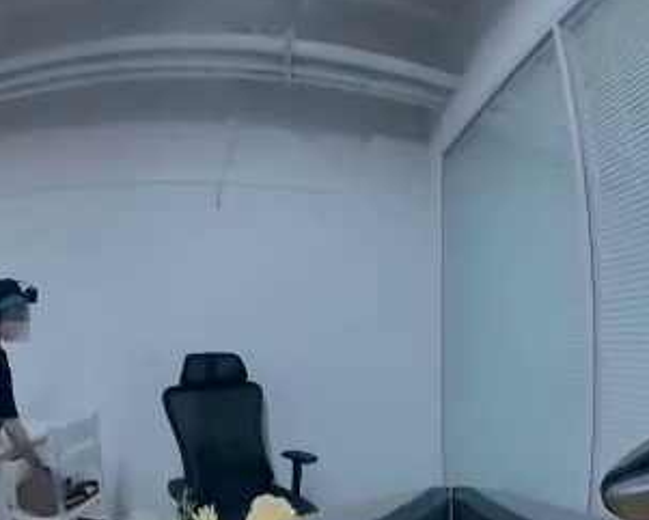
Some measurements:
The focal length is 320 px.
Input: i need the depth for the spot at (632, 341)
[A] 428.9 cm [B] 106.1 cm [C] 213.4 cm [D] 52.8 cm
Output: [D] 52.8 cm
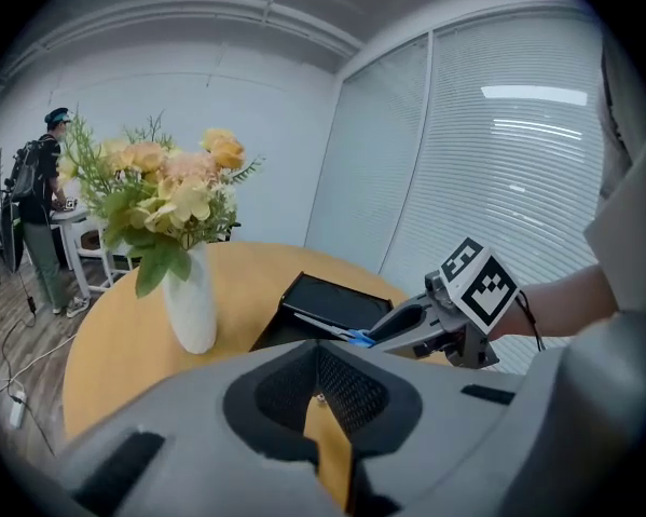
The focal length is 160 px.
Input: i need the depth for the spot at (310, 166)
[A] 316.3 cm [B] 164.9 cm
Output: [B] 164.9 cm
